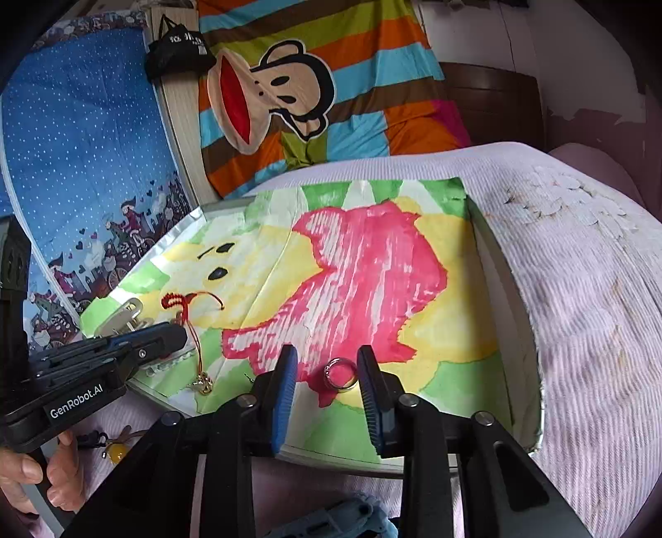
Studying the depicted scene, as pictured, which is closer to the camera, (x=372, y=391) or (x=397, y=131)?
(x=372, y=391)

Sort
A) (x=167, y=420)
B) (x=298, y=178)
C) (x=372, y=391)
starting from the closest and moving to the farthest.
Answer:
(x=167, y=420), (x=372, y=391), (x=298, y=178)

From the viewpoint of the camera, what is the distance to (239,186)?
3.750ft

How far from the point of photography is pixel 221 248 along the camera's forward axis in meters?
0.271

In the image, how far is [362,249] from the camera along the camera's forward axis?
22.3 centimetres

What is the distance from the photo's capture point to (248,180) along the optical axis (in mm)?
1103

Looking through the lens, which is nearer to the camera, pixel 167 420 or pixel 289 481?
pixel 167 420

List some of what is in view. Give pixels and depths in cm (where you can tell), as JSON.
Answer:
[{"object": "small gold charm", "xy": [203, 385], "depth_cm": 14.5}, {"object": "shallow silver-rimmed tray", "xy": [529, 345], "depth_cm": 9.7}, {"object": "silver ring", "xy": [339, 372]}, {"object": "yellow bead", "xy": [113, 451]}]

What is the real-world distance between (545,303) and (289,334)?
0.595ft

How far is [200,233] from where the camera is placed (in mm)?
305

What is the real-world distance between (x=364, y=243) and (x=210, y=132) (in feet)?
4.184

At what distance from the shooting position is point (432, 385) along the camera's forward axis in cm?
12.6

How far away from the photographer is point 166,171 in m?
0.843

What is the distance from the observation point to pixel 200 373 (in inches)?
6.03

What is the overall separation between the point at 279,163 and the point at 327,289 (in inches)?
40.76

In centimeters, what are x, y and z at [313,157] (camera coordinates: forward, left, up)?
(103.6, 6.1, 58.6)

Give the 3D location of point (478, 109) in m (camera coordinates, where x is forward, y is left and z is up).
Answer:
(0.925, -0.816, 0.960)

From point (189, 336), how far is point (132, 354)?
6.7 cm
